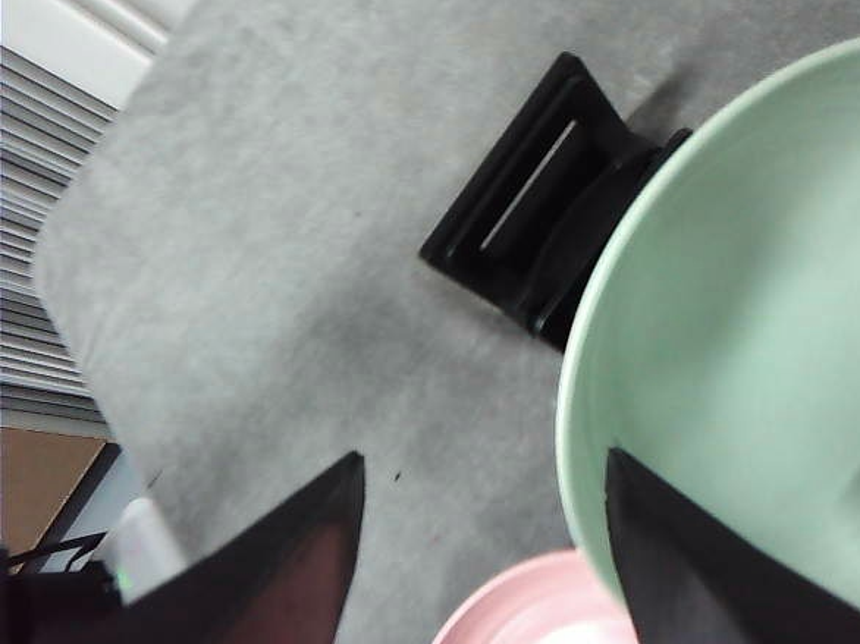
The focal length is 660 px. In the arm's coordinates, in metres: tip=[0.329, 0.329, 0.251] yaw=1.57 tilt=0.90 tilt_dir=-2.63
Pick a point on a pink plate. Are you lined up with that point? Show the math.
Pink plate: at (530, 624)
Spot straight below the gripper: (731, 534)
Offset right in the image: about -0.089 m
Offset up in the image: about -0.038 m
Image right, in the arm's axes = (cos(yaw), sin(yaw)) = (cos(1.57), sin(1.57)) = (0.001, 1.000)
Image up, in the arm's axes = (-sin(yaw), cos(yaw)) = (-1.000, 0.001)
Move = offset right * image right + offset up * image up = -0.089 * (0.001, 1.000) + (-0.038) * (-1.000, 0.001) = (0.038, -0.089) m
New position = tip + move = (0.329, 0.329) + (0.038, -0.089) = (0.367, 0.240) m
Distance to move = sqrt(0.038^2 + (-0.089)^2) = 0.097 m
Lined up (within 0.02 m)? 0.097 >= 0.02, so no
